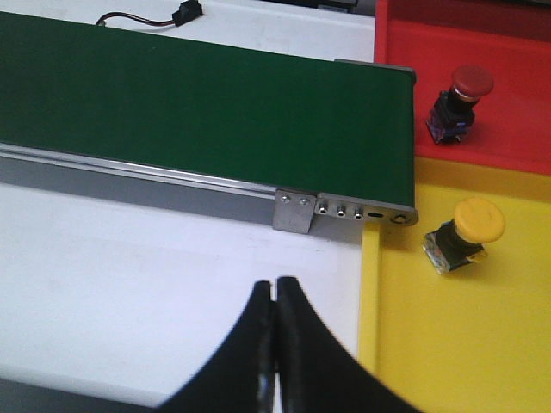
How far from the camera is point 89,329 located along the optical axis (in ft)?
1.13

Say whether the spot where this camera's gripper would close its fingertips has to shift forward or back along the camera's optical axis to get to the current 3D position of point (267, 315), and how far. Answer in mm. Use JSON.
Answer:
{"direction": "back", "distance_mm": 25}

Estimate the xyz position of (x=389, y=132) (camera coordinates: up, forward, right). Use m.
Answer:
(0.055, 0.370, 0.102)

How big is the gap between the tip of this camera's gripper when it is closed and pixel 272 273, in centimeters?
26.1

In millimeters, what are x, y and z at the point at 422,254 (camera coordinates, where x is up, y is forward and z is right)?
(-53, 389, 137)

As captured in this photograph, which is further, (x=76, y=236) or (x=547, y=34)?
(x=547, y=34)

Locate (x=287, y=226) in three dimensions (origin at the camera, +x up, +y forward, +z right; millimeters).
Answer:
(-28, 387, 13)

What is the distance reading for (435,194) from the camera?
0.42 metres

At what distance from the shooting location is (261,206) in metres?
0.41

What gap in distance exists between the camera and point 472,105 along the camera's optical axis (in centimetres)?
40.9

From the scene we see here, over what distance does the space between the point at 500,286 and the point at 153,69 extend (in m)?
0.37

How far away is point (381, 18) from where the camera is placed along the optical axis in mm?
506

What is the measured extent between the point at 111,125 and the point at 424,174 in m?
0.29

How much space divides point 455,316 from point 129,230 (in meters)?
0.29

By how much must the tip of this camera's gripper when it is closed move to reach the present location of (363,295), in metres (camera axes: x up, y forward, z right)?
(-0.048, 0.226, 0.070)

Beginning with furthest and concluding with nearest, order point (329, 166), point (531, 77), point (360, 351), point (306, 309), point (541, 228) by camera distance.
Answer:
point (531, 77)
point (541, 228)
point (329, 166)
point (360, 351)
point (306, 309)

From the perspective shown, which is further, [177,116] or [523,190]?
[523,190]

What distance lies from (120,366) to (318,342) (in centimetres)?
30.0

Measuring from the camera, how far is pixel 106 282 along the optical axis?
364mm

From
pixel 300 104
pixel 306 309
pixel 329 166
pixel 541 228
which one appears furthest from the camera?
pixel 541 228

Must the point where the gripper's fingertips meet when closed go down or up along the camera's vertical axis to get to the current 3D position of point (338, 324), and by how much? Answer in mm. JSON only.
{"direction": "down", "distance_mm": 75}

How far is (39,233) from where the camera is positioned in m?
0.39

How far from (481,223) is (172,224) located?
262 millimetres

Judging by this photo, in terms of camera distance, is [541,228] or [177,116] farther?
[541,228]

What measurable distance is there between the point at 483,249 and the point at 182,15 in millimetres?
426

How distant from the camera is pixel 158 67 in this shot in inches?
15.53

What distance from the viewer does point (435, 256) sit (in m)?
0.38
